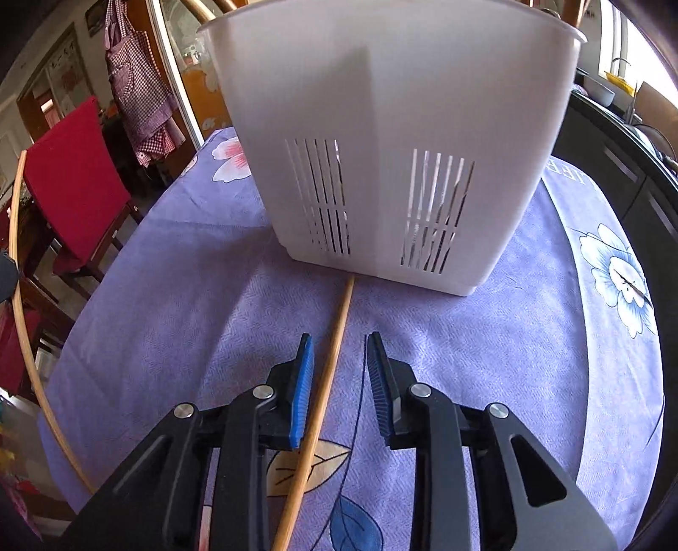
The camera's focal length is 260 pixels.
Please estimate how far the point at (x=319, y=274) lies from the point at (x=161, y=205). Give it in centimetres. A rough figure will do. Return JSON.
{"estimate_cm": 24}
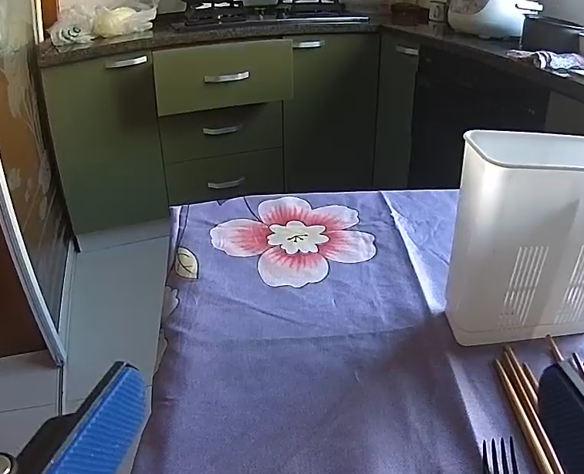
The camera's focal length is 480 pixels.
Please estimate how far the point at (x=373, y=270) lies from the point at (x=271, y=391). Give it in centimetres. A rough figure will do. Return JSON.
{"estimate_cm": 17}
